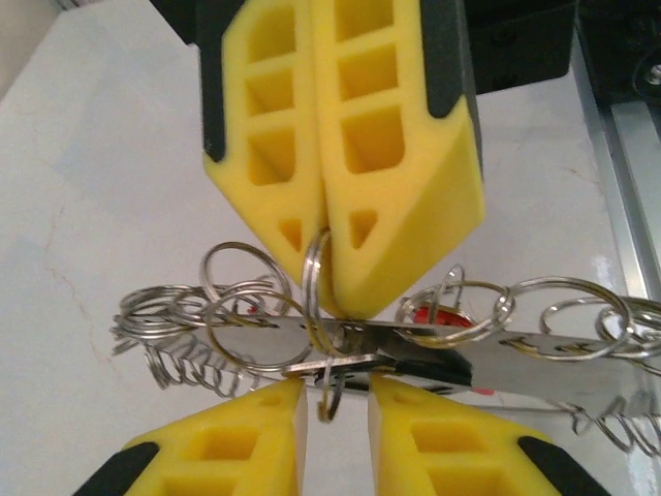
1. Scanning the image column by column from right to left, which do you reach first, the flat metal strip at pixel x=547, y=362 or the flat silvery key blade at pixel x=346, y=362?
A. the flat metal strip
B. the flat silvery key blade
A
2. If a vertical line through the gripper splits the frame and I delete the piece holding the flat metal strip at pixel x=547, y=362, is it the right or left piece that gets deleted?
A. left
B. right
B
